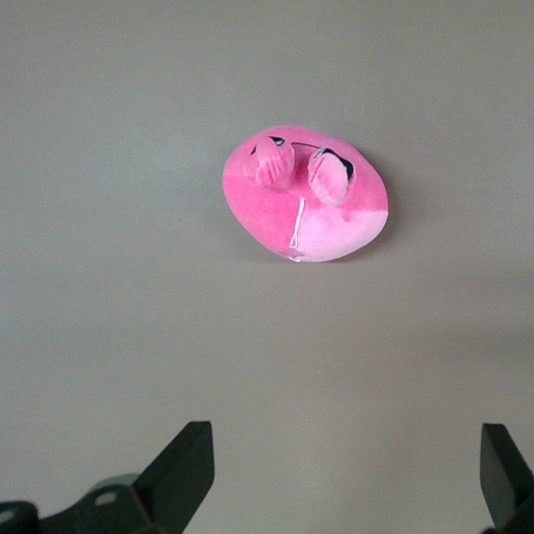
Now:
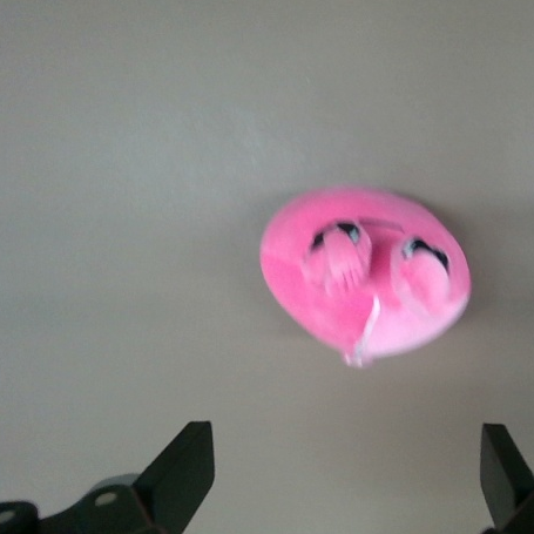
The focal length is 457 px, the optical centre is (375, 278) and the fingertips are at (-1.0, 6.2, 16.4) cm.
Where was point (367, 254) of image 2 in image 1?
[292, 160]
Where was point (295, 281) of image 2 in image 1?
[245, 193]
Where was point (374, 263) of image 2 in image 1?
[299, 170]
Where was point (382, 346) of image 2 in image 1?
[309, 241]
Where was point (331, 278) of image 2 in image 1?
[259, 168]
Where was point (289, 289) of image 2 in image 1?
[242, 202]
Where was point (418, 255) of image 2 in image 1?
[324, 156]
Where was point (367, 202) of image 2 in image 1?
[300, 131]
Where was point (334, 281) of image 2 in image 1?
[261, 170]
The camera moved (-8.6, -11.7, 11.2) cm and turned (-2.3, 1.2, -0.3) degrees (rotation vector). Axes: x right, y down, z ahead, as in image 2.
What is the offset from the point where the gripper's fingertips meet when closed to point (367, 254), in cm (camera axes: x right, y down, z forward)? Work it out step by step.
Same point in image 1: (292, 160)
Lens distortion: small
Without the rotation = (292, 160) rotated by (2.3, -1.2, 0.3) degrees = (282, 139)
Parallax in y = 139 − 254 = -115 px
Pixels from centre = 139 − 278 = -139 px
Depth = (focal length × move down − pixels from centre × move ahead) / parallax = (457 × (-11.7) − (-139) × 11.2) / (-115) = (-5346.9 − (-1556.8)) / (-115) = -3790.1 / (-115) = 33.0 cm
Right of the camera = (x − centre x) × depth / focal length = (367 − 375) × 33.0 / 457 = -0.6 cm
Down from the camera = (y − centre y) × depth / focal length = (254 − 278) × 33.0 / 457 = -1.7 cm
Offset = (right, down, depth) − fingertips = (-0.6, -1.7, 33.0) − (-1.0, 6.2, 16.4) = (0.4, -7.9, 16.6) cm
Would closing now pinch that exact spot? no
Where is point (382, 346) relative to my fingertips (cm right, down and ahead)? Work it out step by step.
Same point in image 1: (309, 241)
Lens distortion: small
Without the rotation = (309, 241) rotated by (2.3, -1.2, 0.3) degrees = (299, 222)
Parallax in y = 222 − 346 = -124 px
Pixels from centre = 222 − 278 = -56 px
Depth = (focal length × move down − pixels from centre × move ahead) / parallax = (457 × (-11.7) − (-56) × 11.2) / (-124) = (-5346.9 − (-627.2)) / (-124) = -4719.7 / (-124) = 38.1 cm
Right of the camera = (x − centre x) × depth / focal length = (382 − 375) × 38.1 / 457 = 0.6 cm
Down from the camera = (y − centre y) × depth / focal length = (346 − 278) × 38.1 / 457 = 5.7 cm
Offset = (right, down, depth) − fingertips = (0.6, 5.7, 38.1) − (-1.0, 6.2, 16.4) = (1.6, -0.5, 21.7) cm
Would closing now pinch that exact spot? no
